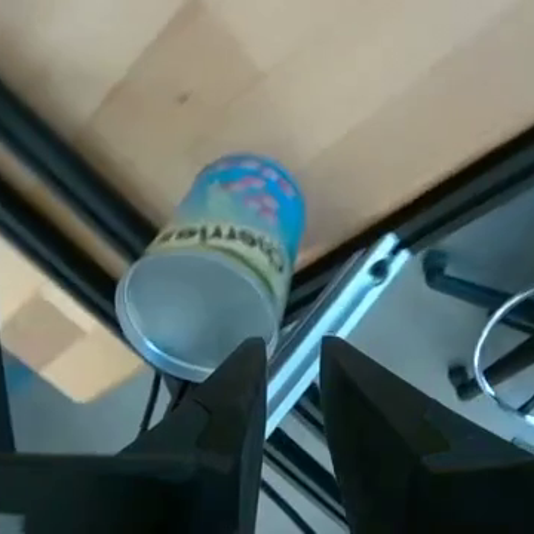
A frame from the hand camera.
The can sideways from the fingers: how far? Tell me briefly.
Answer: Taken left-right from the claw, the can is located 1.1in to the left.
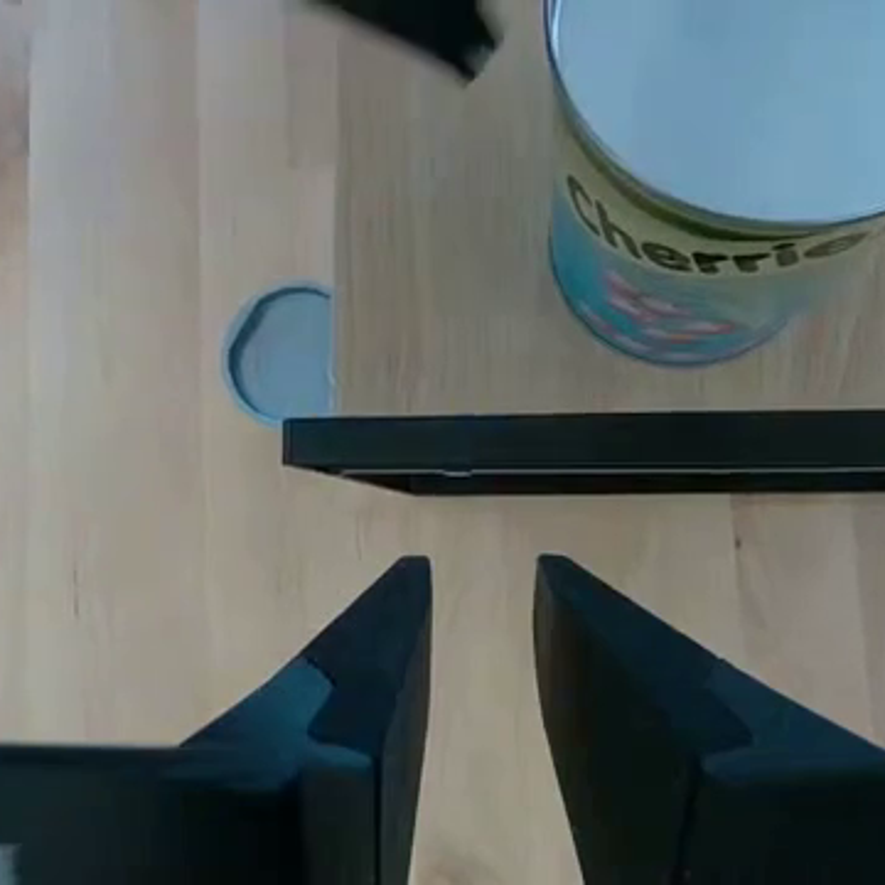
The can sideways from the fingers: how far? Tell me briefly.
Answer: Taken left-right from the claw, the can is located 1.6in to the right.
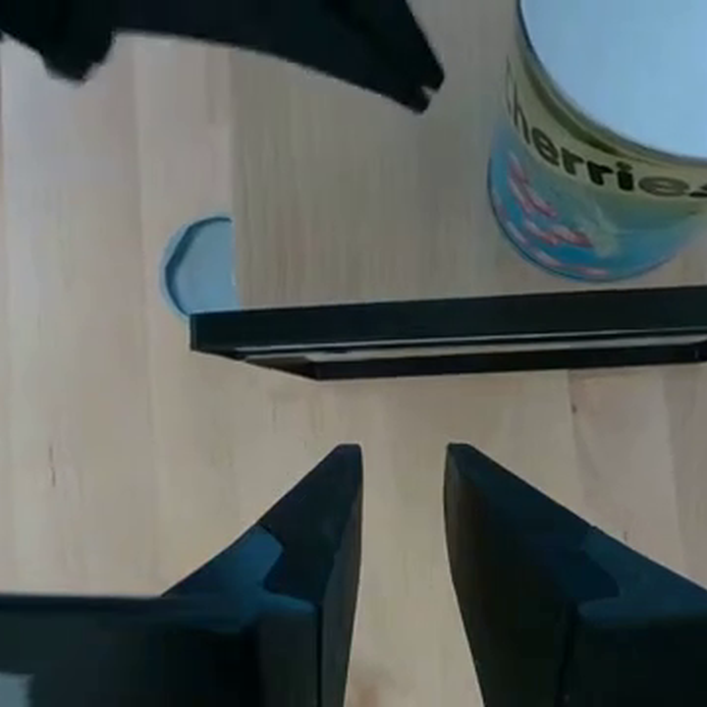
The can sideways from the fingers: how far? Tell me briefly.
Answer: Taken left-right from the claw, the can is located 1.6in to the right.
